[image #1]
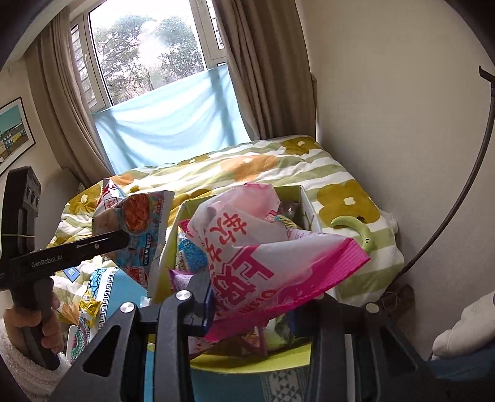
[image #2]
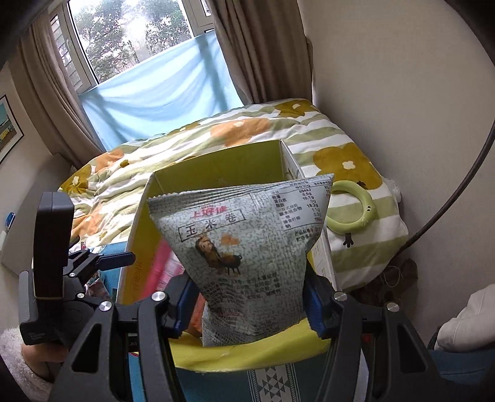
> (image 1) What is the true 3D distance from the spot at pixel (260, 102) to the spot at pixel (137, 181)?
About 0.970m apart.
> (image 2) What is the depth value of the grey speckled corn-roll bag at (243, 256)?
Around 0.086m.
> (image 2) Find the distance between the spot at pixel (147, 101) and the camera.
Approximately 1.096m.
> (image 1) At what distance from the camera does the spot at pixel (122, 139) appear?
1.237m or so.
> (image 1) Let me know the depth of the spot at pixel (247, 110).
1.153m, roughly.
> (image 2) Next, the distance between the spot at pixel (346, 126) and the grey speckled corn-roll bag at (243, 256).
1.058m or so.
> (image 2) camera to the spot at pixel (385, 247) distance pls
Roughly 0.438m.
